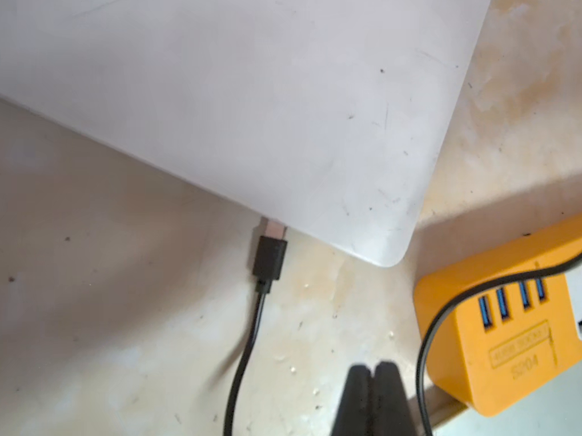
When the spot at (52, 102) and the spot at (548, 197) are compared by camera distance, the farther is the spot at (548, 197).
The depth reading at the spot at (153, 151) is 0.134 m.
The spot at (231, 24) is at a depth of 0.137 m.
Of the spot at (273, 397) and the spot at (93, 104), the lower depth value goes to the spot at (93, 104).
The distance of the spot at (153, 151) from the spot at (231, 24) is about 0.049 m.
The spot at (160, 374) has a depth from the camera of 0.149 m.
